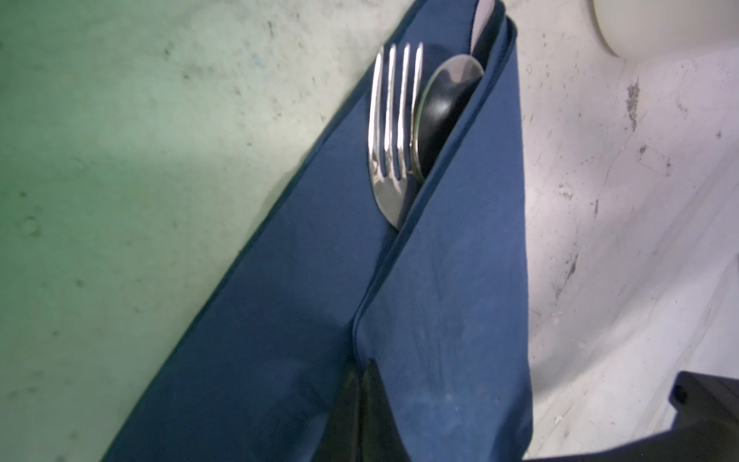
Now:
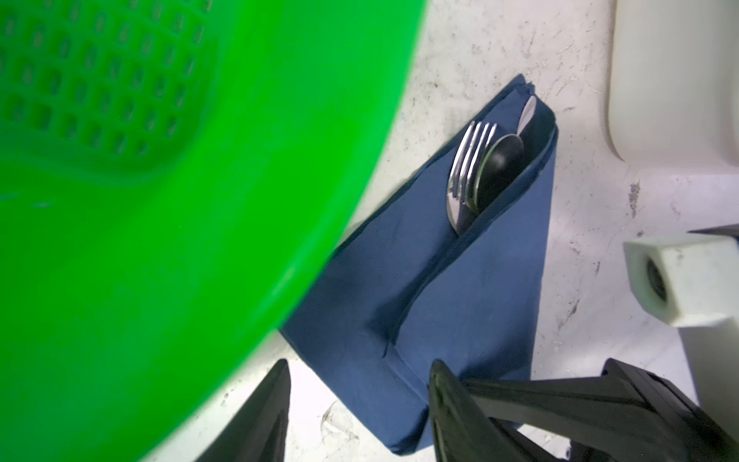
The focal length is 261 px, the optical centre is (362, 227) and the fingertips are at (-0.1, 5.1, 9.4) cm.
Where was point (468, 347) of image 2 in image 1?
[450, 387]
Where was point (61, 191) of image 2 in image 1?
out of view
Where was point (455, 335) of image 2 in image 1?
[427, 379]
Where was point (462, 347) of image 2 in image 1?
[442, 390]
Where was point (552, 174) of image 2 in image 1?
[517, 97]
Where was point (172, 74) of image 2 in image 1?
out of view
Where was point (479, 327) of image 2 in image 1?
[455, 355]
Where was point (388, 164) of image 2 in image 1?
[250, 150]
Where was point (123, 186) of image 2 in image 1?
out of view
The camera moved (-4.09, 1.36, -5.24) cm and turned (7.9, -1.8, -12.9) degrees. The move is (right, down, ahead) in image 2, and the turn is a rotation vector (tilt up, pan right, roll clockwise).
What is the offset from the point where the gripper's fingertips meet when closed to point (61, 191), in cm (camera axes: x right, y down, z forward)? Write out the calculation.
Same point in image 1: out of view, so can't triangulate
Depth by eye ~ 8.9 cm
Right of the camera = (x - centre x) * depth / focal length = (61 - 362) * 8.9 / 261 = -10.3 cm
Down from the camera = (y - centre y) * depth / focal length = (191 - 227) * 8.9 / 261 = -1.2 cm
From the fingertips = (right, down, depth) - fingertips = (-10.3, -1.2, 8.9) - (-0.1, 5.1, 9.4) = (-10.2, -6.3, -0.5) cm
Would closing now pinch that exact spot? no
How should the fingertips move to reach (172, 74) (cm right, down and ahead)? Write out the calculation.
Same point in image 1: out of view, so can't triangulate
Depth by eye ~ 9.8 cm
Right of the camera ~ -7.2 cm
Down from the camera ~ -5.4 cm
From the fingertips = (right, down, depth) - fingertips = (-7.2, -5.4, 9.8) - (-0.1, 5.1, 9.4) = (-7.1, -10.5, 0.4) cm
Would closing now pinch that exact spot? no
